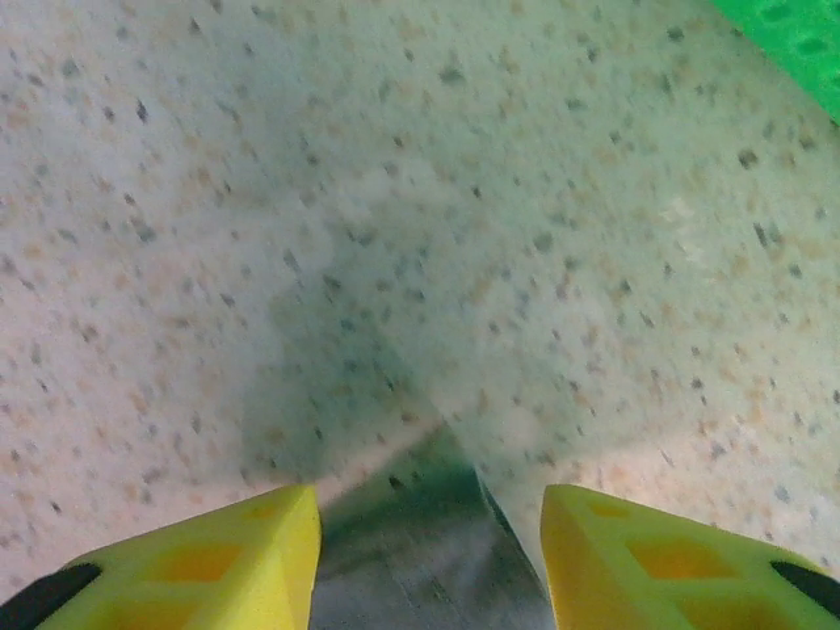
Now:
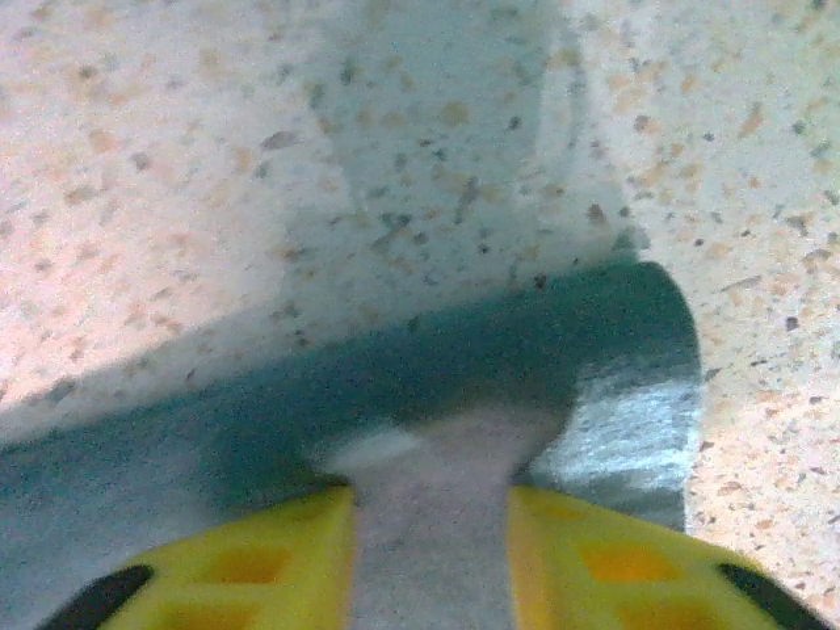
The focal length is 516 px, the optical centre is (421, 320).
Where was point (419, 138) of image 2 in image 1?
[253, 456]
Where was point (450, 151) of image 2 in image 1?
[277, 461]
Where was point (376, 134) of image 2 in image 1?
[222, 459]
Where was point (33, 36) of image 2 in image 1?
out of view
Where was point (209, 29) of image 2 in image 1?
[97, 415]
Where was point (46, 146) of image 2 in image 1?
out of view
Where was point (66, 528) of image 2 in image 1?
out of view
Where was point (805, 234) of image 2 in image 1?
[554, 465]
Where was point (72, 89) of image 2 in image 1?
[4, 469]
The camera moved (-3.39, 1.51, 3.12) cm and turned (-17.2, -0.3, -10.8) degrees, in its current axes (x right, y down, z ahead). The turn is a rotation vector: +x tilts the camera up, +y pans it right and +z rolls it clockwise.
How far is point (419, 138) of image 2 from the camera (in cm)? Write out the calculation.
In image 1: (253, 456)
Lens distortion: small
With the camera's turn undone = (253, 456) rotated by (17.2, 0.3, 10.8) degrees = (252, 266)
Disparity in x = 252 - 419 = -167 px
Pixels from centre = 252 - 421 = -169 px
Depth = (focal length * move right - pixels from centre * move ahead) / disparity = (516 * (-3.39) - (-169) * 3.12) / (-167) = (-1749.24 - (-527.28)) / (-167) = -1221.96 / (-167) = 7.3 cm
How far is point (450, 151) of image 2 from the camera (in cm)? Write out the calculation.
In image 1: (277, 461)
Lens distortion: small
With the camera's turn undone = (277, 461) rotated by (17.2, 0.3, 10.8) degrees = (275, 275)
Disparity in x = 275 - 450 = -175 px
Pixels from centre = 275 - 421 = -146 px
Depth = (focal length * move right - pixels from centre * move ahead) / disparity = (516 * (-3.39) - (-146) * 3.12) / (-175) = (-1749.24 - (-455.52)) / (-175) = -1293.72 / (-175) = 7.4 cm
